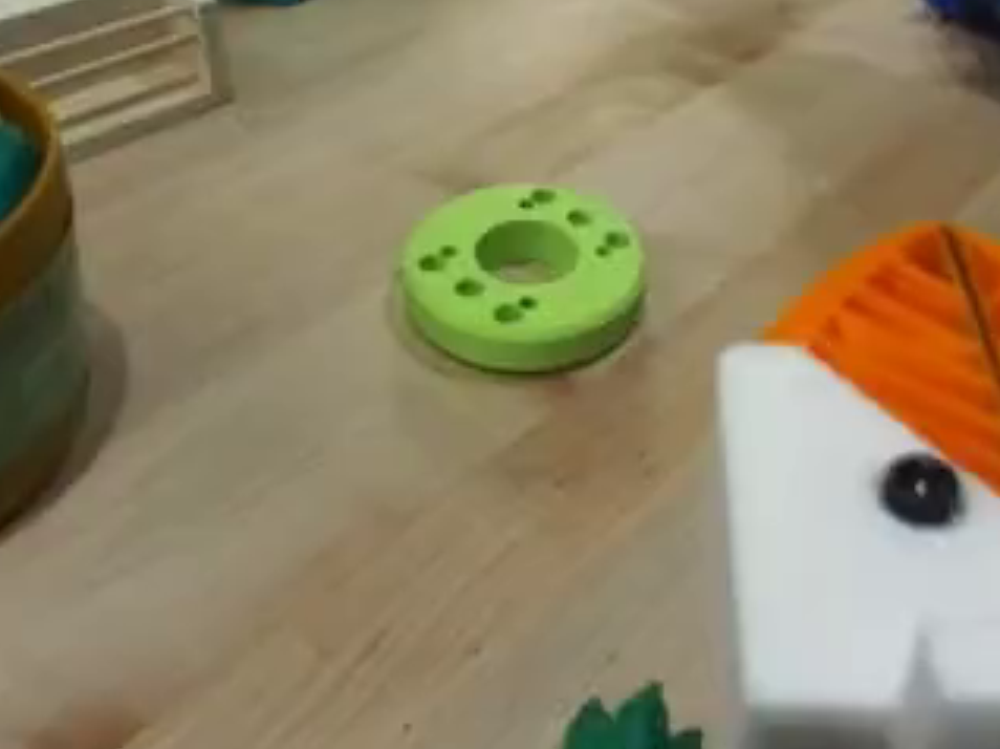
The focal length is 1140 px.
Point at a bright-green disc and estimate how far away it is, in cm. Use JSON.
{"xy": [526, 265], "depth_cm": 43.9}
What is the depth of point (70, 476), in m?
0.347
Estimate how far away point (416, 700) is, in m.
0.299
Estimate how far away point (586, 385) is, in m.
0.395
